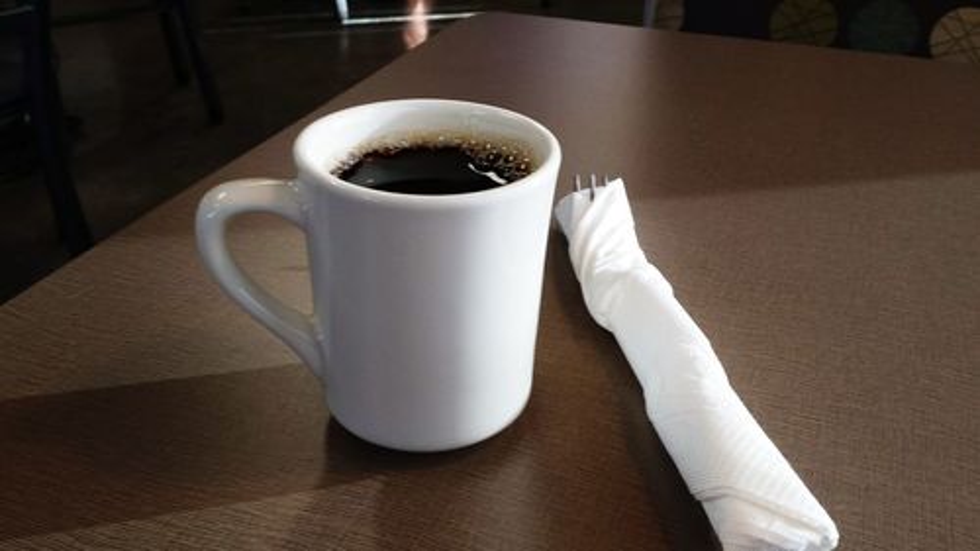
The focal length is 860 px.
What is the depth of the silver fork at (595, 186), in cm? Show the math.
Opposite edges: (574, 179), (613, 179)
True span: about 2.5 cm
Span in pixels = 613 - 574 = 39 px
Distance = focal length * true span / span in pixels = 860 * 2.5 / 39 = 55.1 cm
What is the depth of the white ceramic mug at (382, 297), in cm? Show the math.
Opposite edges: (195, 234), (548, 234)
True span: about 13.5 cm
Span in pixels = 548 - 195 = 353 px
Distance = focal length * true span / span in pixels = 860 * 13.5 / 353 = 32.9 cm
